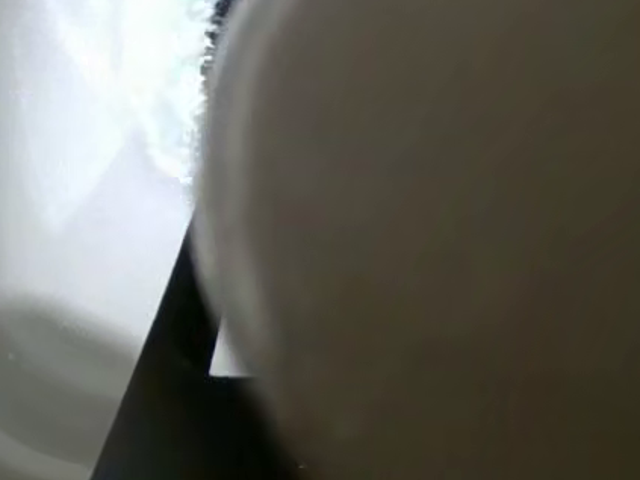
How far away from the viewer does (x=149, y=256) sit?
495 millimetres

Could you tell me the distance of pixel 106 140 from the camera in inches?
19.48

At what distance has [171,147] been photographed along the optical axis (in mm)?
507

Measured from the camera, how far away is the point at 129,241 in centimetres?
49.5

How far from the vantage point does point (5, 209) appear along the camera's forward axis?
463 millimetres

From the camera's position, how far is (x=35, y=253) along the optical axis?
474 millimetres
